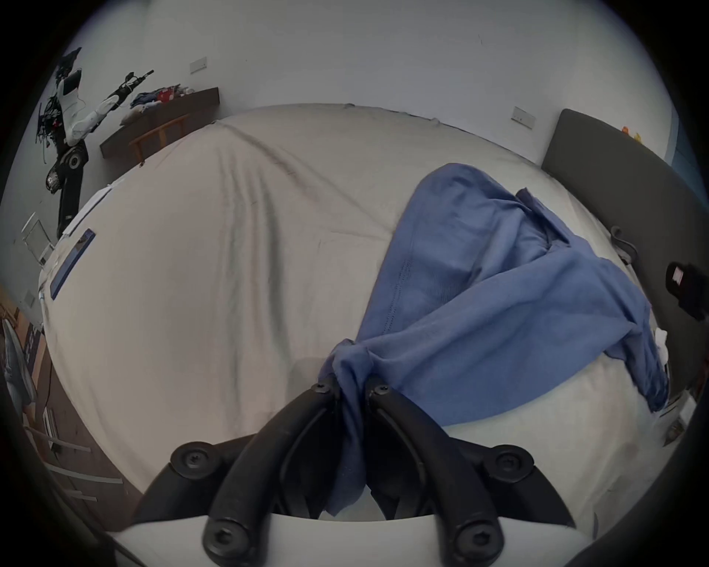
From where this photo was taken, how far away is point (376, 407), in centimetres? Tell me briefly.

Point (376, 407) sits 7.4 centimetres from the camera.

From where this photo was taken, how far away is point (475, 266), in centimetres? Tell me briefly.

Point (475, 266) sits 17.1 centimetres from the camera.

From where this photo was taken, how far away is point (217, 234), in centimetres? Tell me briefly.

Point (217, 234) sits 17.4 centimetres from the camera.

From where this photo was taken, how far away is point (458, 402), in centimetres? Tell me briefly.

Point (458, 402) sits 10.8 centimetres from the camera.

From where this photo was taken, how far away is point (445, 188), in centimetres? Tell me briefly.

Point (445, 188) sits 24.5 centimetres from the camera.

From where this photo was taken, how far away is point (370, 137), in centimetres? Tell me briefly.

Point (370, 137) sits 42.6 centimetres from the camera.

